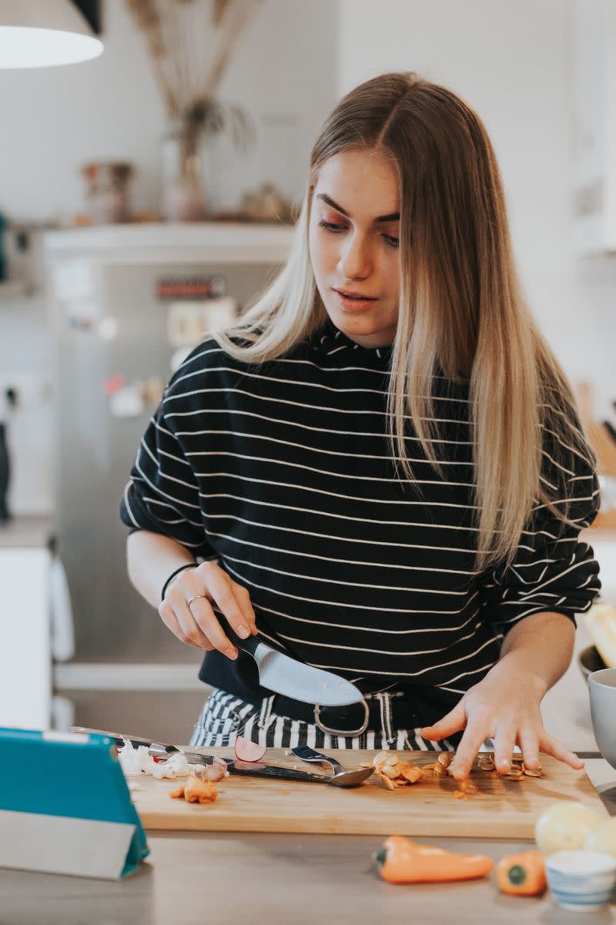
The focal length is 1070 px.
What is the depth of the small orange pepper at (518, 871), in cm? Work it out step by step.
Edge pixels: (495, 875), (546, 875)
True size ≈ 3.4 cm
Apparent size = 546 - 495 = 51 px
Depth = focal length * true size / apparent size = 1070 * 3.4 / 51 = 71.3 cm
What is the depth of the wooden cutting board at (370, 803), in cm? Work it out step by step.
Edge pixels: (139, 815), (600, 797)
True size ≈ 37.4 cm
Apparent size = sqrt((600 - 139)^2 + (815 - 797)^2) = 461 px
Depth = focal length * true size / apparent size = 1070 * 37.4 / 461 = 86.8 cm
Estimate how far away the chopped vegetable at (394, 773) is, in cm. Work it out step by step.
Edge pixels: (373, 758), (419, 782)
True size ≈ 4.5 cm
Apparent size = sqrt((419 - 373)^2 + (782 - 758)^2) = 52 px
Depth = focal length * true size / apparent size = 1070 * 4.5 / 52 = 92.6 cm
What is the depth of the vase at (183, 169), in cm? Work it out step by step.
Edge pixels: (181, 128), (181, 222)
True size ≈ 28.3 cm
Apparent size = 222 - 128 = 94 px
Depth = focal length * true size / apparent size = 1070 * 28.3 / 94 = 322.1 cm
